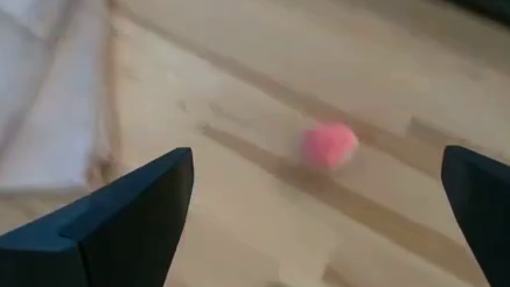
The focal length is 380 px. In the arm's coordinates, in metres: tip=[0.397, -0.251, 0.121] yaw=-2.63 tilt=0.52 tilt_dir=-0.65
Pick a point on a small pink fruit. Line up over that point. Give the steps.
Small pink fruit: at (328, 144)
Going straight down, the gripper lands at: (350, 153)
Error right in the picture ≈ -0.013 m
Error up in the picture ≈ 0.006 m
Picture right, in the arm's axes = (cos(yaw), sin(yaw)) = (cos(-2.63), sin(-2.63)) = (-0.872, -0.490)
Picture up, in the arm's axes = (-sin(yaw), cos(yaw)) = (0.490, -0.872)
Move = error right * picture right + error up * picture up = -0.013 * (-0.872, -0.490) + 0.006 * (0.490, -0.872) = (0.014, 0.001) m
New position = tip + move = (0.397, -0.251) + (0.014, 0.001) = (0.411, -0.250) m
Distance to move = sqrt(0.014^2 + 0.001^2) = 0.014 m
Lined up to begin with (within 0.02 m)? 0.014 < 0.02, so yes
